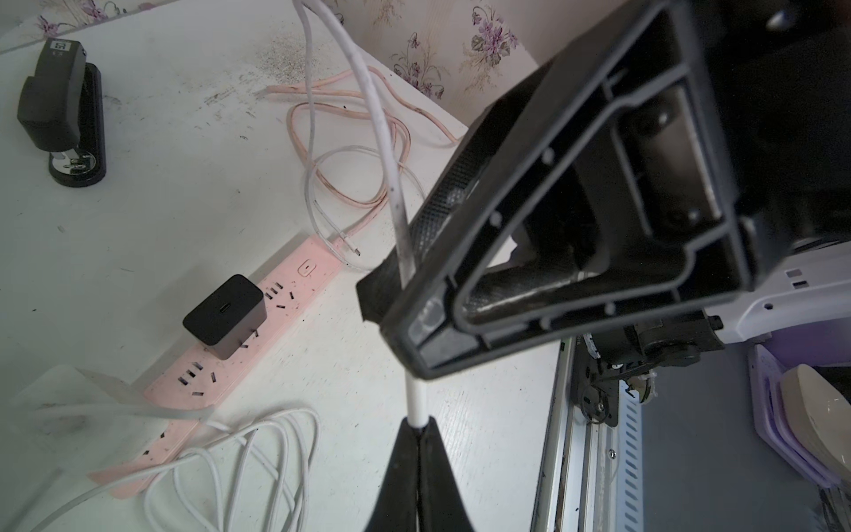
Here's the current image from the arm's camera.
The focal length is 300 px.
If a curtain were drawn across the photo starting from the right edge, would the pink power strip located at (199, 381) be hidden before the centre is?
no
Should someone who says the pink power strip located at (199, 381) appears left of the gripper in the wrist camera view be corrected?
no
